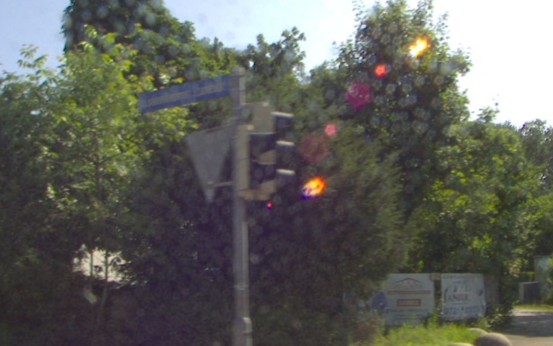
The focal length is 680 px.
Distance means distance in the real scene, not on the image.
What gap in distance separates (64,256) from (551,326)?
52.1 feet

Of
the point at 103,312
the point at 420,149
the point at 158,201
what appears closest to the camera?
the point at 103,312

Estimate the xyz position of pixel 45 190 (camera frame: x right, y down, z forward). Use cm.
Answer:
(-366, 25, 1056)

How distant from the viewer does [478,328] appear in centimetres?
1581

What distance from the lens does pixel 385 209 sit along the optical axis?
1229cm

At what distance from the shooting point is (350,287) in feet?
40.8

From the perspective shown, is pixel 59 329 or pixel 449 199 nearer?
pixel 59 329

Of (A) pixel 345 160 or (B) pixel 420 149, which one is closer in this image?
(A) pixel 345 160

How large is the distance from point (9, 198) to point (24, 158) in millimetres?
1437

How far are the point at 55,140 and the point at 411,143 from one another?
33.0 ft

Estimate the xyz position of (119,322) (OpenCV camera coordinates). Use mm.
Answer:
(-2583, 2336, 10844)

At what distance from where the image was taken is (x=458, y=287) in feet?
60.9

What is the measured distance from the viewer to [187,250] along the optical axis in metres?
11.2

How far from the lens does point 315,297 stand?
43.6 feet

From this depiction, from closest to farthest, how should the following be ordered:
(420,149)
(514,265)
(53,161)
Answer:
(53,161)
(420,149)
(514,265)

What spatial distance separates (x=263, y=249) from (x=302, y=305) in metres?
1.36

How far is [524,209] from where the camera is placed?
2047 cm

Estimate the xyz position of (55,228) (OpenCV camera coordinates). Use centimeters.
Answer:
(-376, 87, 1127)

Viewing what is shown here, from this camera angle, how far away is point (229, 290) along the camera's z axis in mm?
11527

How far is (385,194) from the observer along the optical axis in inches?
489

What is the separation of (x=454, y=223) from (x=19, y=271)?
1348 cm

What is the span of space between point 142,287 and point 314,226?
3.42 metres
